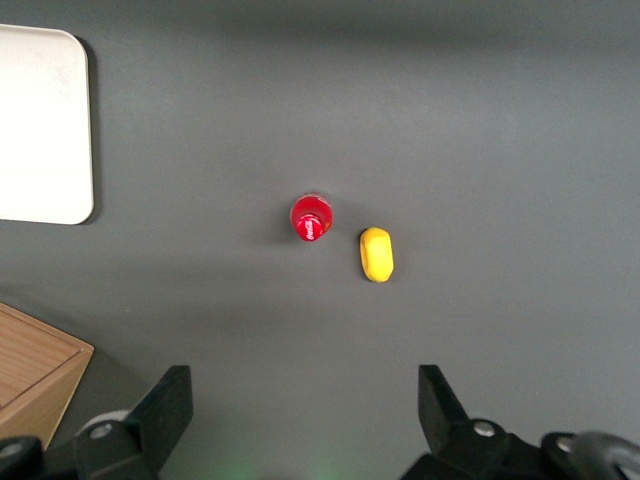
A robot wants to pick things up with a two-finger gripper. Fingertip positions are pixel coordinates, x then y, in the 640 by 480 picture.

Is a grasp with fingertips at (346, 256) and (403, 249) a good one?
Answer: Yes

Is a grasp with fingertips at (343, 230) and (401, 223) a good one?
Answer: No

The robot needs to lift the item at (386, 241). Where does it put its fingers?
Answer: [[353, 254], [395, 251]]

